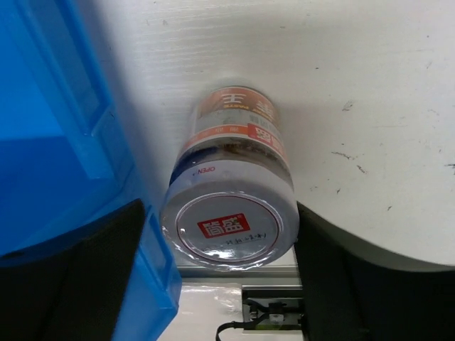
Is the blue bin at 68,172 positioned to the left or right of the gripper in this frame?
left

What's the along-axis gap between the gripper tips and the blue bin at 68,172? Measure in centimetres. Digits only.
2.4

